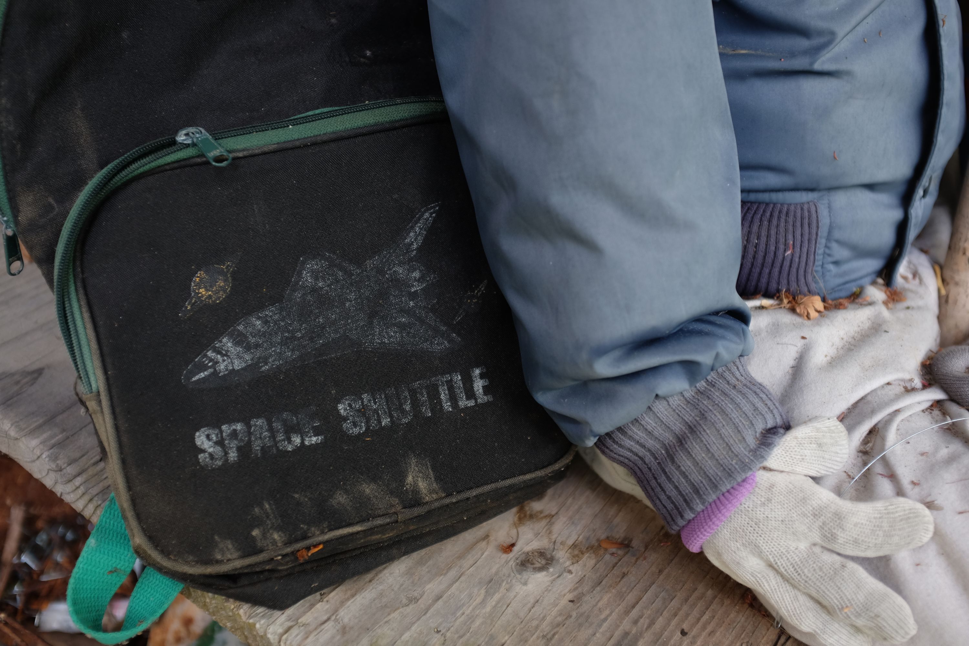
Q: Tell me the distance from the camera to the grey ribbed cuff seen at column 699, row 442. Answer in a sentence.
A: That's 466 millimetres.
Q: Estimate the distance that separates the grey ribbed cuff seen at column 699, row 442 and the pink knit cuff band seen at column 715, row 514. Tell me briefly.
A: Roughly 44 millimetres in a straight line.
